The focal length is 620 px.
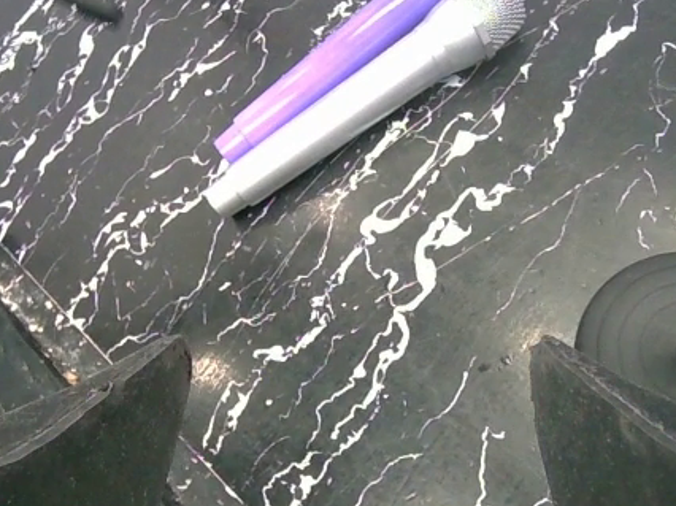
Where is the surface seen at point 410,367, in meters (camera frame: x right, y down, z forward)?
(0.041, 0.065, 0.353)

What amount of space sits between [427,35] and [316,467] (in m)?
0.267

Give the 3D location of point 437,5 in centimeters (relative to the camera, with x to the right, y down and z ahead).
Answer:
(6.2, -15.5, 39.1)

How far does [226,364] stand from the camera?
39.8cm

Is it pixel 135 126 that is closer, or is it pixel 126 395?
pixel 126 395

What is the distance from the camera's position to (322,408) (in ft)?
1.191

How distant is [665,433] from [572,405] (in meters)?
0.031

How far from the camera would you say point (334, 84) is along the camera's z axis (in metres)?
0.417

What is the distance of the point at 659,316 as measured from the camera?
298mm

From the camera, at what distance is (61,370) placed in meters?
0.456

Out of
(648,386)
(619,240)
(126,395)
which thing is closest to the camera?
(126,395)

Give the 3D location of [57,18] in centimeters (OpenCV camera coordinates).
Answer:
(-26.3, -22.0, 59.6)

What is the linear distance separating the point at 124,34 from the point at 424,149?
12.25 inches

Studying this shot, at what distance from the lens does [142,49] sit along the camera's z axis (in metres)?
0.536

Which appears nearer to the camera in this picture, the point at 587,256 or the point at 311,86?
the point at 587,256

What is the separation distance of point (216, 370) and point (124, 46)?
311mm

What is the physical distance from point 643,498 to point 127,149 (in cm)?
47.8

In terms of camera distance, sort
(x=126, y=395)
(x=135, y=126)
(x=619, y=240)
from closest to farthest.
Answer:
(x=126, y=395) → (x=619, y=240) → (x=135, y=126)

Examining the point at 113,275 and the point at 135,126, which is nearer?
the point at 113,275

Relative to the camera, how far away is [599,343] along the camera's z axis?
0.305 meters

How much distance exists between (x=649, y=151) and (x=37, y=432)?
34.8cm

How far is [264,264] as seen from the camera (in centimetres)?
41.4

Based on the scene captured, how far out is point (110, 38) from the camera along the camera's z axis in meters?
0.557
